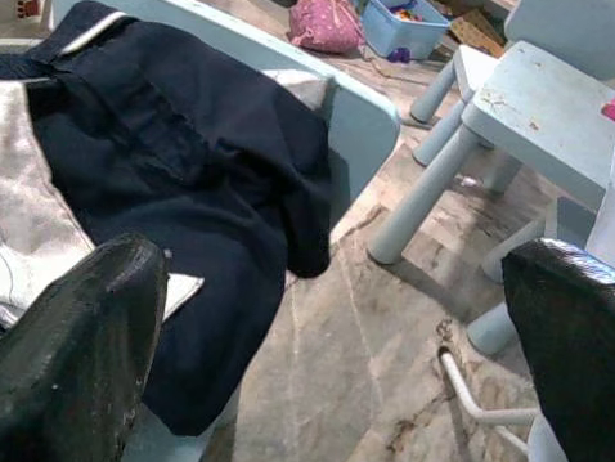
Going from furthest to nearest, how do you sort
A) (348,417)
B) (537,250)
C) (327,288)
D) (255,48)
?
(327,288) > (348,417) > (255,48) > (537,250)

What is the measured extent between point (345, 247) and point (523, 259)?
1.104 meters

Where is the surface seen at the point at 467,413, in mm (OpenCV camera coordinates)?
(312, 356, 1014)

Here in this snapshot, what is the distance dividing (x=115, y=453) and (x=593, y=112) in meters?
1.221

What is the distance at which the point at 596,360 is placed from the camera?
0.075m

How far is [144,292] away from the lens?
0.085 m

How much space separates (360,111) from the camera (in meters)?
0.471

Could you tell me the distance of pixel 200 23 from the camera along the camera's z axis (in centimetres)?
47.0

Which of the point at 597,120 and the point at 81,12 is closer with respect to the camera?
the point at 81,12

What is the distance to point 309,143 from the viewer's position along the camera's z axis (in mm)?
411

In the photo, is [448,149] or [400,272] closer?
[448,149]

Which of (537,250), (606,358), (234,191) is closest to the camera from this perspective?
(606,358)

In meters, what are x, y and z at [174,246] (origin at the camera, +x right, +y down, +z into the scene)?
(-0.091, 0.011, 0.353)

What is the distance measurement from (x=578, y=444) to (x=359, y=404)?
3.036 feet

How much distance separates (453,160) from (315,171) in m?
0.660

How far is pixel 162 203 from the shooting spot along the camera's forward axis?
37.5 cm

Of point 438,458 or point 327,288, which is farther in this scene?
point 327,288

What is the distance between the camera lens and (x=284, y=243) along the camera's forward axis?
375 millimetres

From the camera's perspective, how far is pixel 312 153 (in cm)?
41.1

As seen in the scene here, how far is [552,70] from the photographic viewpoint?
1.177 m

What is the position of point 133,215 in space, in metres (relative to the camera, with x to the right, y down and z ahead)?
(-0.126, -0.011, 0.373)

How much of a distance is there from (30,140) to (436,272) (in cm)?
103.7

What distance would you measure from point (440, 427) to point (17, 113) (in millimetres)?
898
